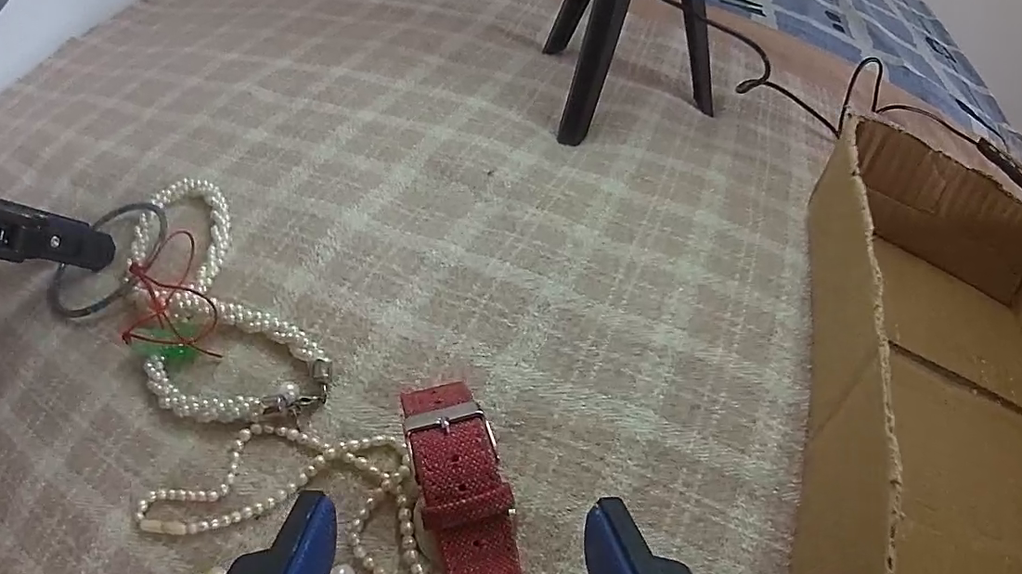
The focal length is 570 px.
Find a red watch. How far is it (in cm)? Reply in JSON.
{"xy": [457, 463], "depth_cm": 12.8}
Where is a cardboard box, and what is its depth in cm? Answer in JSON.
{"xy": [937, 291], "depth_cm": 21.7}
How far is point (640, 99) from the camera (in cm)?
31.6
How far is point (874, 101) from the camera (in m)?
0.35
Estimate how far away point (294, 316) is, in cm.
21.6
